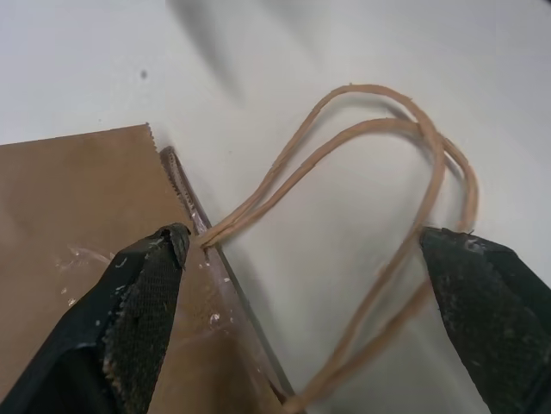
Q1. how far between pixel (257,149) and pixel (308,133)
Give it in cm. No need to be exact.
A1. 2cm

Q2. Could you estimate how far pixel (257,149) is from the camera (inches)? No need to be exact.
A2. 5in

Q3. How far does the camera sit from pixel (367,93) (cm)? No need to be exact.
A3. 12cm

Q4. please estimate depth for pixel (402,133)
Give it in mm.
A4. 114mm

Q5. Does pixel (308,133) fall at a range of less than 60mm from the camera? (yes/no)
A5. no

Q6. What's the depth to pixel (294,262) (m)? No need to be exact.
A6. 0.12m

